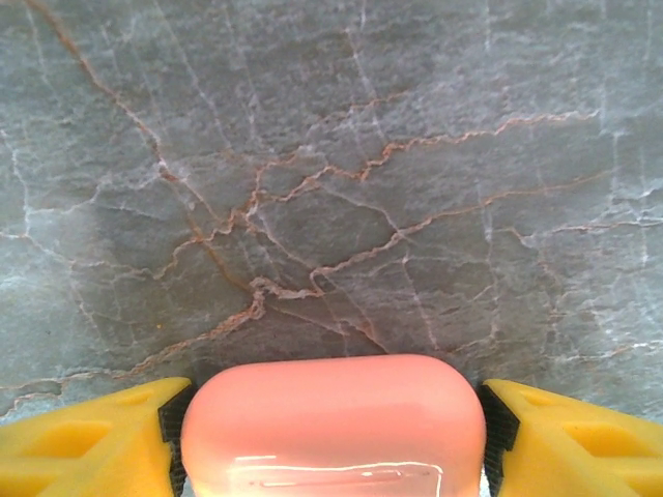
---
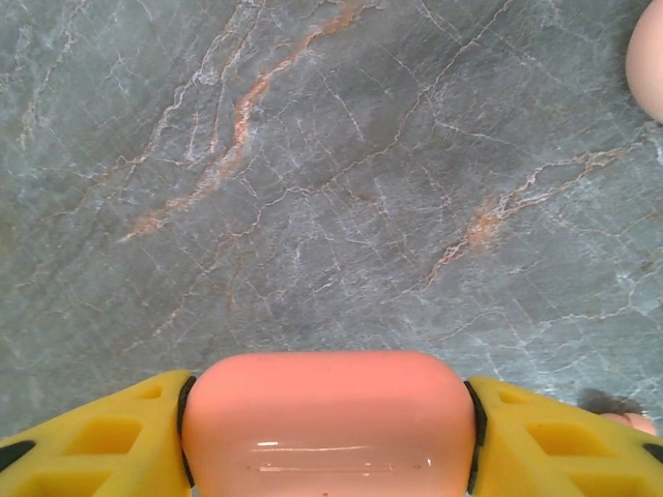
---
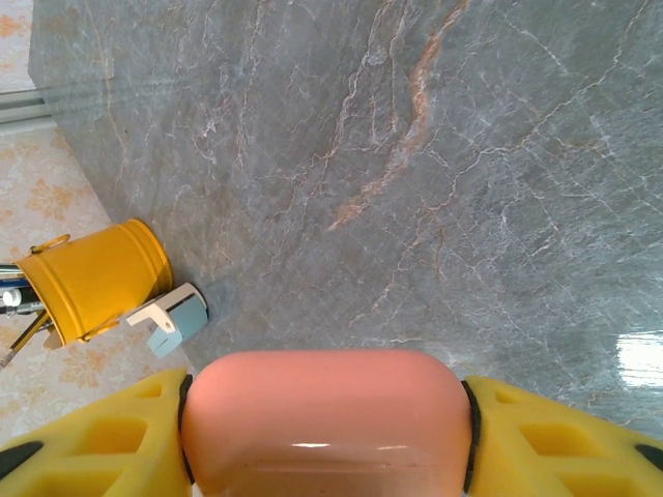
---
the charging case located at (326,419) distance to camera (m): 0.069
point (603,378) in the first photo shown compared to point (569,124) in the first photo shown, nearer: point (569,124) in the first photo shown
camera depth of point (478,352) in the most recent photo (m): 0.209
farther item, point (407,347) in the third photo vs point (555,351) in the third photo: point (407,347) in the third photo
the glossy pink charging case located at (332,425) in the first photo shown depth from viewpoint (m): 0.073
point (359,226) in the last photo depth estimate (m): 0.227
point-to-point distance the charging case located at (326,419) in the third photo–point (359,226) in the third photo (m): 0.164
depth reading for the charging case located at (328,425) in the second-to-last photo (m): 0.070
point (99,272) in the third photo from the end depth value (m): 0.081
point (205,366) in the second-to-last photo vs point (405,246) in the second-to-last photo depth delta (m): 0.048
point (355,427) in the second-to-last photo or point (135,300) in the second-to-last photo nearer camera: point (355,427) in the second-to-last photo
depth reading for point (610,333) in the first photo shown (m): 0.085
